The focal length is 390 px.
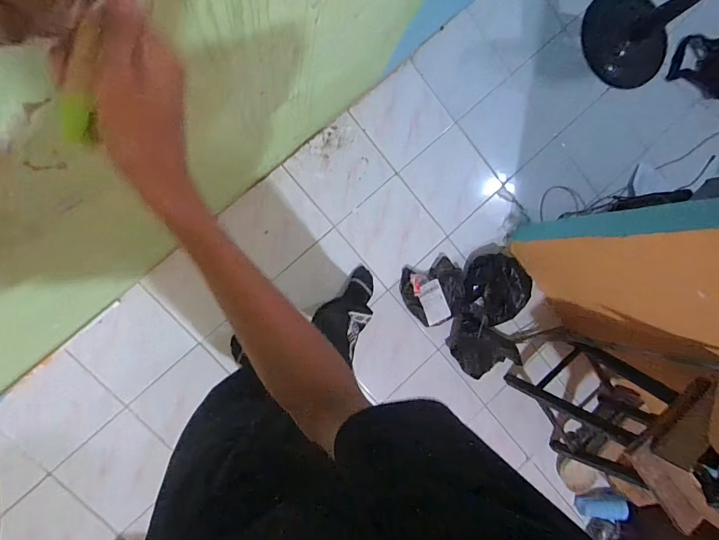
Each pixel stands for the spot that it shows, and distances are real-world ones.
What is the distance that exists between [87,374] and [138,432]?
0.813 feet

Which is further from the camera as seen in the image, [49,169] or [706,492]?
[706,492]

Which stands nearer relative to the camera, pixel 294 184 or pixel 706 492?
pixel 706 492

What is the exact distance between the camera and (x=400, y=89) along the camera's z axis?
135.0 centimetres

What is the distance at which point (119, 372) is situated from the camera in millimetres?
1267

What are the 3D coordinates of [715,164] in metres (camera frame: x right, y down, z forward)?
(1.542, -0.458, 1.698)

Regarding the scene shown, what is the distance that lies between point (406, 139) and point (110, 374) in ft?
4.15

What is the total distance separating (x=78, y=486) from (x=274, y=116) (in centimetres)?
129.8

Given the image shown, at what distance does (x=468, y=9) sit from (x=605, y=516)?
2.00 metres

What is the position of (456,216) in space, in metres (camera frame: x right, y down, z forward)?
(0.356, -0.195, 1.445)

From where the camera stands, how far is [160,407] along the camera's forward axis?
1.30 m

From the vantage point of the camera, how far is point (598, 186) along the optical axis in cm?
154.3

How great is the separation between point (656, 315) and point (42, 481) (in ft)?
6.21

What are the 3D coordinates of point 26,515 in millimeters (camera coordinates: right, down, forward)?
(-1025, 754, 1208)

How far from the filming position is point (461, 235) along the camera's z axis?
1.44 metres

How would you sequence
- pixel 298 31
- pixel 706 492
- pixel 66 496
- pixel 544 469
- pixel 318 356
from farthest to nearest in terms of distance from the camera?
pixel 544 469
pixel 66 496
pixel 706 492
pixel 298 31
pixel 318 356

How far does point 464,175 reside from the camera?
143.6 centimetres

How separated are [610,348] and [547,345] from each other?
0.20m

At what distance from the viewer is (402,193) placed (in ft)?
4.65

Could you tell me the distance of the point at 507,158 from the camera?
1541 mm

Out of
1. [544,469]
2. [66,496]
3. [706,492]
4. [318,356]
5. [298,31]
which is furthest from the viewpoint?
[544,469]

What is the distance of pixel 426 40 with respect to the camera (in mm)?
1420
